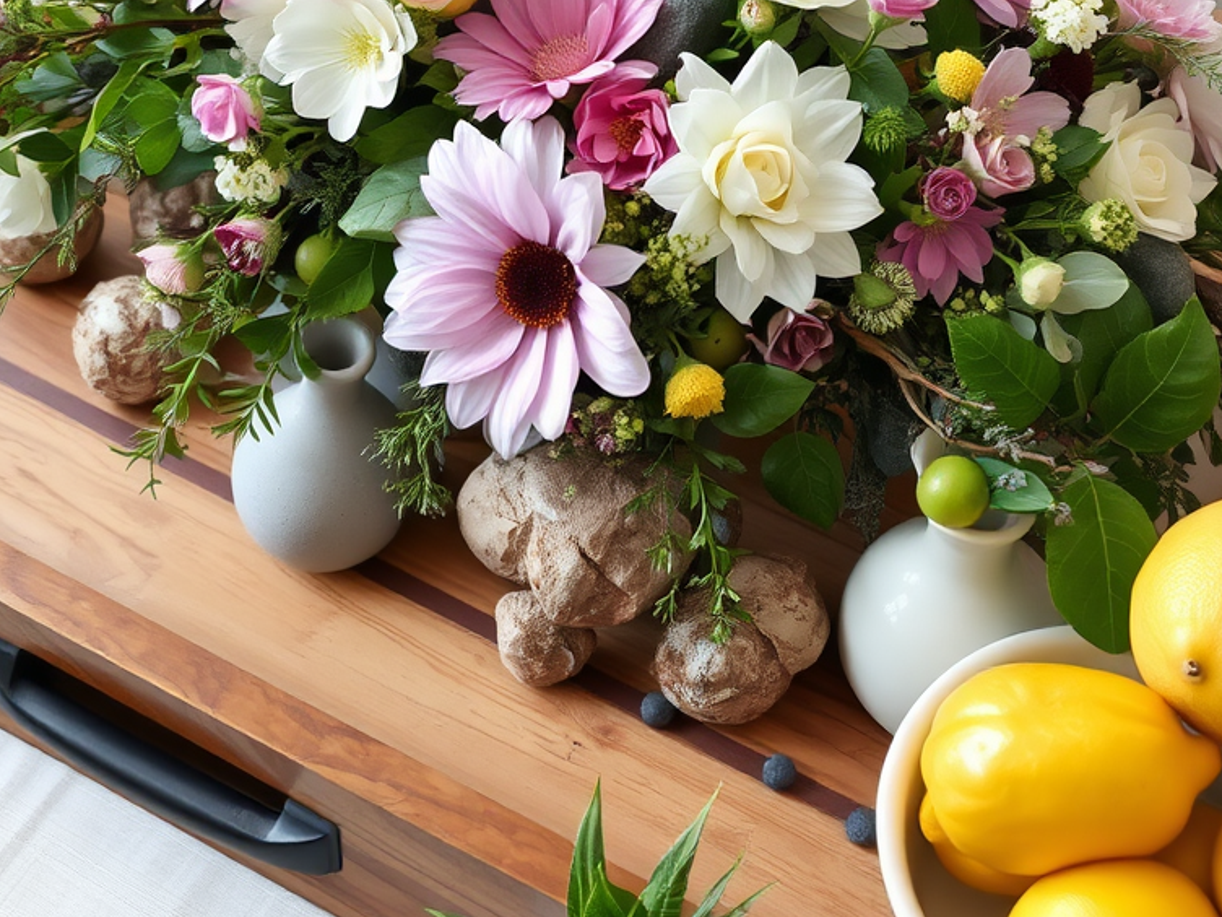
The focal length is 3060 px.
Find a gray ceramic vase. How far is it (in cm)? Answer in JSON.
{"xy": [319, 460], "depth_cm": 117.9}
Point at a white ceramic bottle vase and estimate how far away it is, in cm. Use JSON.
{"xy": [933, 600], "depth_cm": 113.1}
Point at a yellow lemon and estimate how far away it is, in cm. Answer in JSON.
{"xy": [1060, 768], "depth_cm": 101.1}
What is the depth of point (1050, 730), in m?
1.02
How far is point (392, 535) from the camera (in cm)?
122.4
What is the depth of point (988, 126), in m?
1.09
